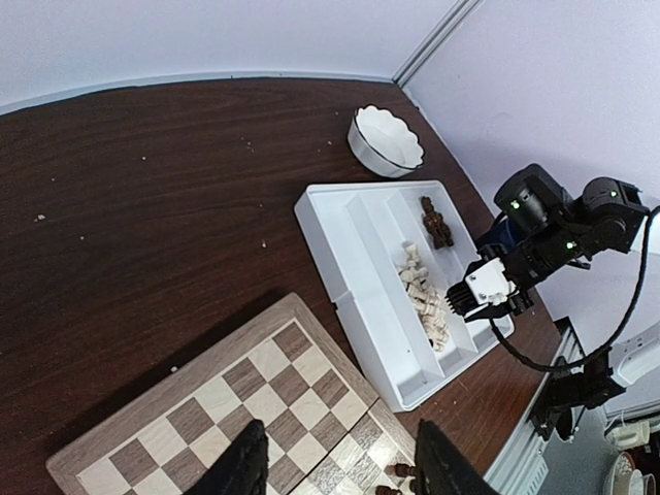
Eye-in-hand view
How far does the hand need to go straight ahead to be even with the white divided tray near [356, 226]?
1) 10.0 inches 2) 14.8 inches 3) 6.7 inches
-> 2)
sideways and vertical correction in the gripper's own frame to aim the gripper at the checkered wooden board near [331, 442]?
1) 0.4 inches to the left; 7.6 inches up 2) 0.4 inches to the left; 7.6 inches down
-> 2)
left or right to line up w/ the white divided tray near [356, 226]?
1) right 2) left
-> 1)
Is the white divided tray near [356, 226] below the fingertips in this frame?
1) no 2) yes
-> 1)
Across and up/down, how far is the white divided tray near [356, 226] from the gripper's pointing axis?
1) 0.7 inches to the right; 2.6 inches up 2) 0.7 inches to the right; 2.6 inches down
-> 2)
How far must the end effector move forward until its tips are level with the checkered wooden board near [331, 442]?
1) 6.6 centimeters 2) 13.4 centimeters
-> 2)
